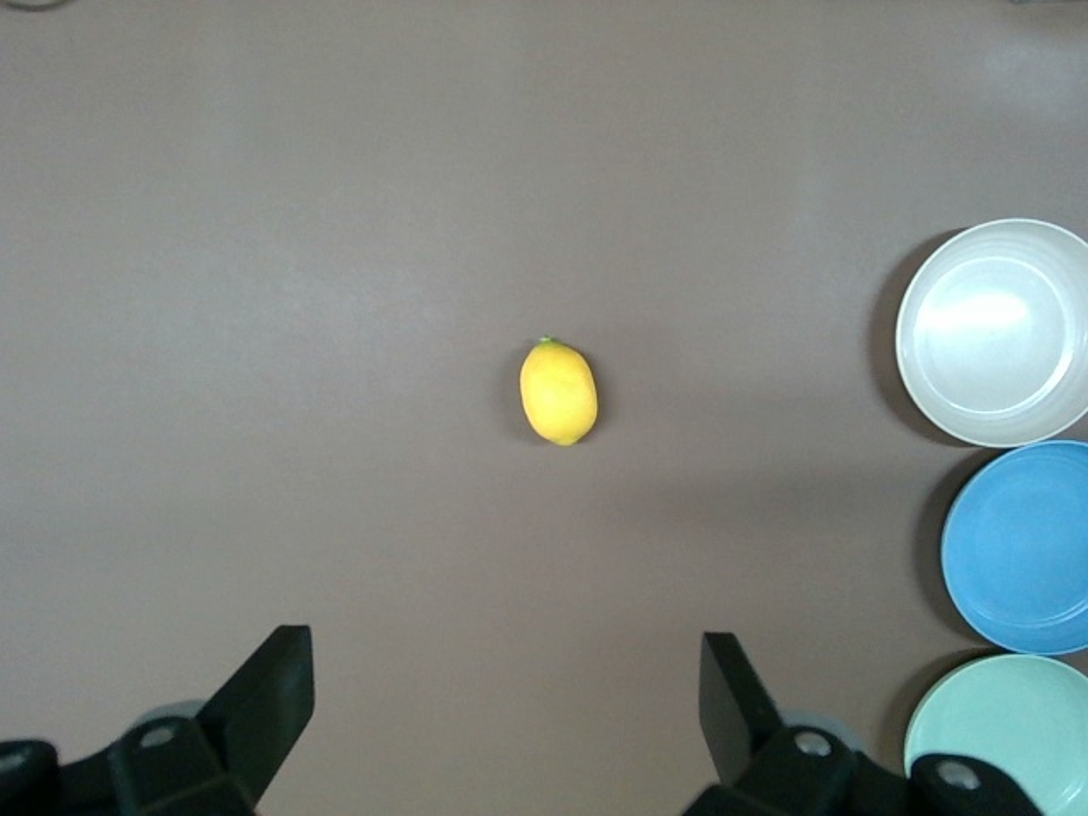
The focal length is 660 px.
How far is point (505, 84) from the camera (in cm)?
57.1
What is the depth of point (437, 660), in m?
0.615
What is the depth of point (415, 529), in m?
0.605
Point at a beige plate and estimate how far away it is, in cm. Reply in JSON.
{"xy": [998, 330], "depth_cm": 57.9}
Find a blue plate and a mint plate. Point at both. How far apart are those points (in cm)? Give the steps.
Blue plate: pixel (1024, 549), depth: about 59.8 cm
Mint plate: pixel (1002, 738), depth: about 60.9 cm
Gap in the image plane: about 17.9 cm
Depth gap = 60.9 - 59.8 = 1.1 cm
Straight-line distance = sqrt(gap in the image plane^2 + depth gap^2) = sqrt(17.9^2 + 1.1^2) = 17.9 cm
